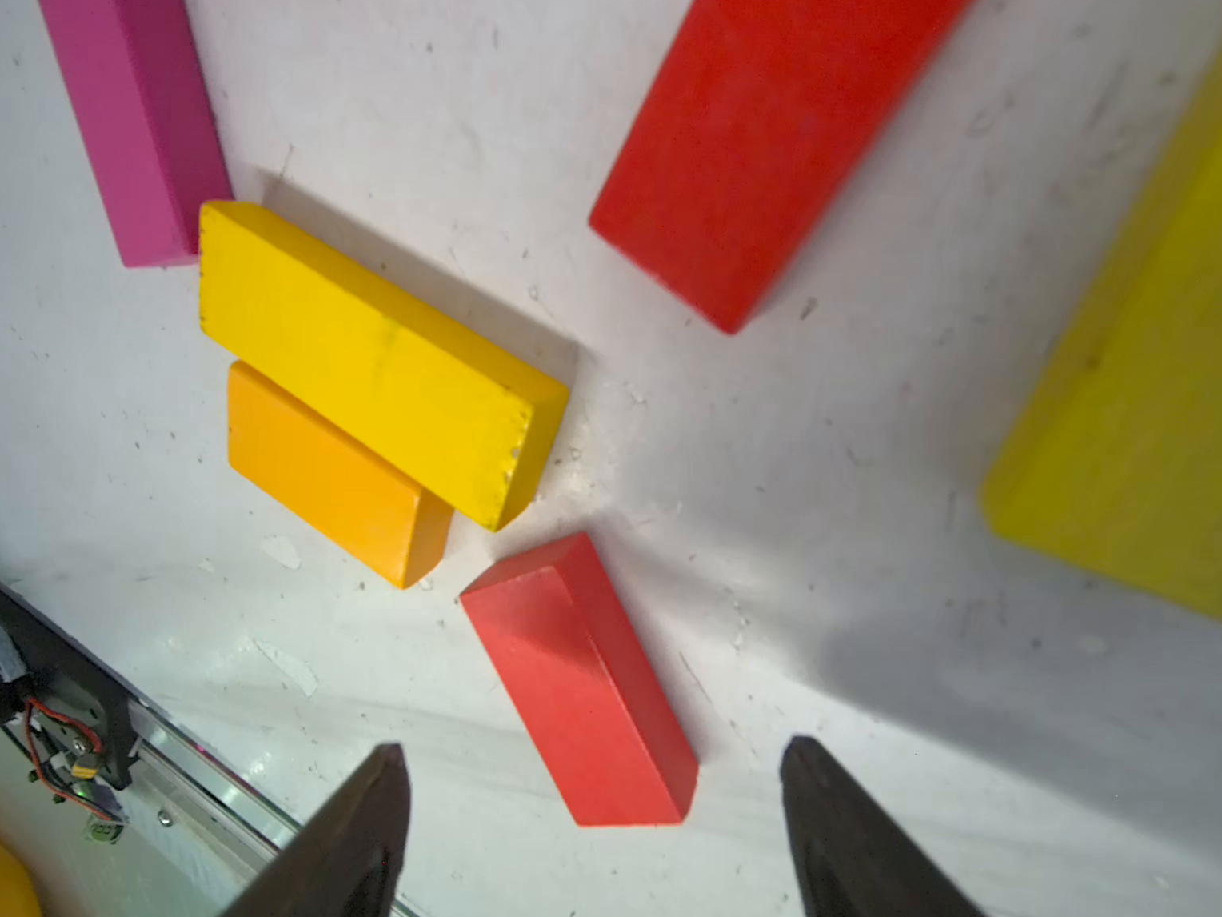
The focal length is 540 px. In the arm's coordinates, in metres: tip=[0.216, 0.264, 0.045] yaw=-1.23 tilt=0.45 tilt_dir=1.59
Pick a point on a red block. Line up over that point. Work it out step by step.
Red block: pixel (581, 676)
Going straight down, the gripper lands at: (638, 688)
Gap right in the image: about -0.011 m
Gap up in the image: about 0.001 m
Image right, in the arm's axes = (cos(yaw), sin(yaw)) = (cos(-1.23), sin(-1.23)) = (0.334, -0.942)
Image up, in the arm's axes = (-sin(yaw), cos(yaw)) = (0.942, 0.334)
Move = gap right * image right + gap up * image up = -0.011 * (0.334, -0.942) + 0.001 * (0.942, 0.334) = (-0.003, 0.011) m
Target = tip + move = (0.216, 0.264) + (-0.003, 0.011) = (0.213, 0.275) m
Length of the move = sqrt((-0.003)^2 + 0.011^2) = 0.011 m
Lined up already (within 0.02 m)? 0.011 < 0.02, so yes
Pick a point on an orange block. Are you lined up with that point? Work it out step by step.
Orange block: pixel (329, 476)
Going straight down, the gripper lands at: (638, 688)
Gap right in the image: about -0.076 m
Gap up in the image: about 0.035 m
Image right, in the arm's axes = (cos(yaw), sin(yaw)) = (cos(-1.23), sin(-1.23)) = (0.334, -0.942)
Image up, in the arm's axes = (-sin(yaw), cos(yaw)) = (0.942, 0.334)
Move = gap right * image right + gap up * image up = -0.076 * (0.334, -0.942) + 0.035 * (0.942, 0.334) = (0.008, 0.083) m
Target = tip + move = (0.216, 0.264) + (0.008, 0.083) = (0.224, 0.347) m
Length of the move = sqrt(0.008^2 + 0.083^2) = 0.083 m
Lined up (within 0.02 m)? 0.083 >= 0.02, so no
